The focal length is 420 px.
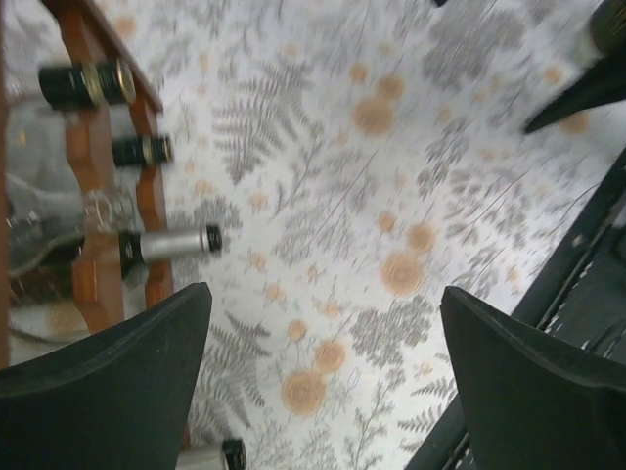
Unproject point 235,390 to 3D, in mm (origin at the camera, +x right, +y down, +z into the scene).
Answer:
(-72, 144, 392)

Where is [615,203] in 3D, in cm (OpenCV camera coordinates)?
(32.3, -3.4, 42.9)

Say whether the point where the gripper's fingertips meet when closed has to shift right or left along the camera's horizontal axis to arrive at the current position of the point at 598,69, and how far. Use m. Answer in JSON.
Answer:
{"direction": "right", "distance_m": 0.110}

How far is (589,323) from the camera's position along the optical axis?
1.299ft

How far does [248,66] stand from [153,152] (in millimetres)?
152

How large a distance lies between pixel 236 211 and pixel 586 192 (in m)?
0.368

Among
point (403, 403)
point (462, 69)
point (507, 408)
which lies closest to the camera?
point (507, 408)

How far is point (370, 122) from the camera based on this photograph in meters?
0.453

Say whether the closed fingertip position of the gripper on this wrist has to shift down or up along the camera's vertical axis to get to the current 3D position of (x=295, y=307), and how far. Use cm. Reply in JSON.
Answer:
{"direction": "down", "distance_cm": 5.0}

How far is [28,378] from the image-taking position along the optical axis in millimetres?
70

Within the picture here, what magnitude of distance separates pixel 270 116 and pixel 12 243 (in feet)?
0.894

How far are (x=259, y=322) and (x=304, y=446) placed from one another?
4.72 inches

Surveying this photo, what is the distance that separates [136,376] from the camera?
3.62 inches

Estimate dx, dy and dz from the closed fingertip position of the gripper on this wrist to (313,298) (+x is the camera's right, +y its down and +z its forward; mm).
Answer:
(-4, 41, 262)

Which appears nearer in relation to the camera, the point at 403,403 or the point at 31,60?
the point at 403,403

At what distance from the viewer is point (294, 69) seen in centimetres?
47.0

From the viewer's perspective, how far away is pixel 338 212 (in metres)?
0.430

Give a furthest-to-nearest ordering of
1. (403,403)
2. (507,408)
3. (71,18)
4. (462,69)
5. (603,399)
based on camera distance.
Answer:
(462,69), (403,403), (71,18), (507,408), (603,399)

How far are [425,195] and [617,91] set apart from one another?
251 mm

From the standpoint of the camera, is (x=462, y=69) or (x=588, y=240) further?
(x=462, y=69)

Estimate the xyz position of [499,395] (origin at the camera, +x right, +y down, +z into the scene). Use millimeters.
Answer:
(44, 38, 97)

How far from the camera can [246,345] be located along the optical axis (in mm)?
401

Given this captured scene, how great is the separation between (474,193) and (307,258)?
7.36 inches

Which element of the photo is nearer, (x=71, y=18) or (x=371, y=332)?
(x=71, y=18)

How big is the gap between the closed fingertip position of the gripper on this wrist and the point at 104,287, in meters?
0.186

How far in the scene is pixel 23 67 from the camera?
18.81 inches

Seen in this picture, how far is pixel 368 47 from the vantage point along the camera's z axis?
1.559ft
